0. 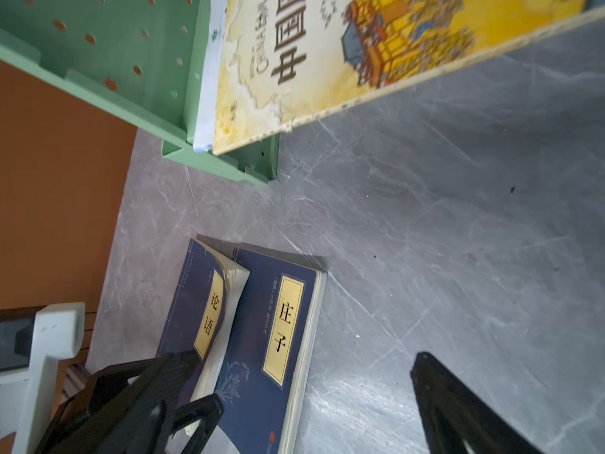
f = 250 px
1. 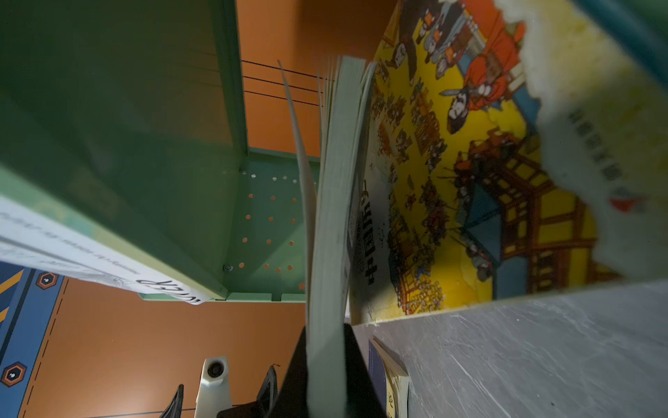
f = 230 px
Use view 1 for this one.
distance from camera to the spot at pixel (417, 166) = 5.8 in
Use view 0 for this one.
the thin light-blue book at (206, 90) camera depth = 7.5 in
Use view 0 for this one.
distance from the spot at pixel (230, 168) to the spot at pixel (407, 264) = 7.8 in
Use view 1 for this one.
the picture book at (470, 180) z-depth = 4.2 in
